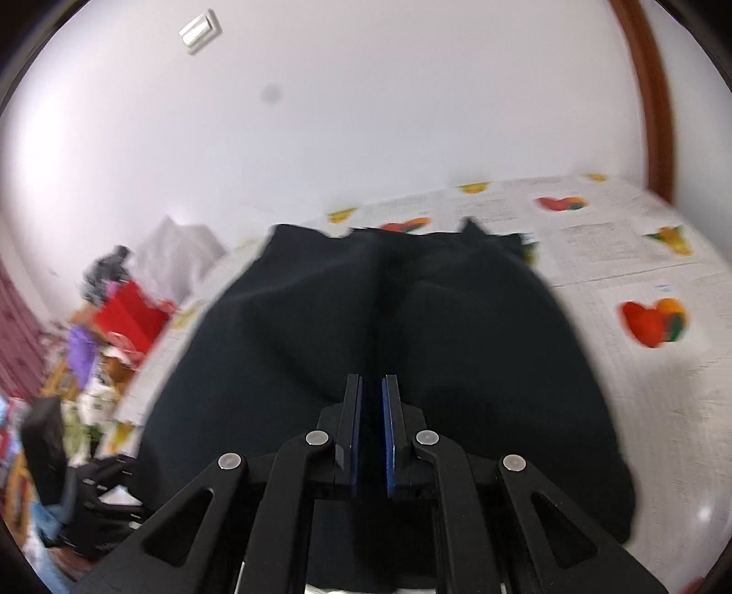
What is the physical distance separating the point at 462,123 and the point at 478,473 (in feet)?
1.68

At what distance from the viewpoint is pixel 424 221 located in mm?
387

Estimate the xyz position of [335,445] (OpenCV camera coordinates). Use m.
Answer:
(-0.010, 0.040, 0.078)

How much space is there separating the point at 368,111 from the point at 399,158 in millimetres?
105

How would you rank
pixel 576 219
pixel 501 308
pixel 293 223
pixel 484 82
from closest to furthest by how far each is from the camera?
pixel 501 308, pixel 576 219, pixel 484 82, pixel 293 223

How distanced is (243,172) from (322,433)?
1.930 ft

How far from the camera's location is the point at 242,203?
546mm

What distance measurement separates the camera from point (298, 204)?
1.766 feet

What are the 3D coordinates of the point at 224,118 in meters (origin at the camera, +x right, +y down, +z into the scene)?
(-0.285, -0.385, 0.412)

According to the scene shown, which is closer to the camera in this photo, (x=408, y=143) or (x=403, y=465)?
(x=403, y=465)

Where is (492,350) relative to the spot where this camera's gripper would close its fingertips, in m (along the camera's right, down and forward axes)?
(0.073, -0.013, 0.027)

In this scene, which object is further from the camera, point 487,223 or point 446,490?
point 487,223

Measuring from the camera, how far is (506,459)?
0.07 metres

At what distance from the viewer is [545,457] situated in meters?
0.11

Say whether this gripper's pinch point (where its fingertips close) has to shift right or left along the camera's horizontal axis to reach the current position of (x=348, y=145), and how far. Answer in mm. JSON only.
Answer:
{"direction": "left", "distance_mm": 37}

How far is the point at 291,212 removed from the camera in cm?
55.0

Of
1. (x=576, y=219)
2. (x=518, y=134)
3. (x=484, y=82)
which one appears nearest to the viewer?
(x=576, y=219)

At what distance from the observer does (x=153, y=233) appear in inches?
19.36

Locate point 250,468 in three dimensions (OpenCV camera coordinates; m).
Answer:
(-0.034, 0.045, 0.067)

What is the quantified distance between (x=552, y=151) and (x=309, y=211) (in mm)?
500

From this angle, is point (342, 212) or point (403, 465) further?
point (342, 212)

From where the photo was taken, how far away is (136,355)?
61.9 cm

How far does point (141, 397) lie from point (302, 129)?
529 millimetres

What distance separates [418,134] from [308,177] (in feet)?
0.74

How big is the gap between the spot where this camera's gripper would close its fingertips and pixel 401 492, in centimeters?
6.6

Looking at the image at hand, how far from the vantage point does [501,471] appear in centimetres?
6.1

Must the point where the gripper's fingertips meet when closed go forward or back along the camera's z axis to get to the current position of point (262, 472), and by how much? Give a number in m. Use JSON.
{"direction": "back", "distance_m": 0.063}
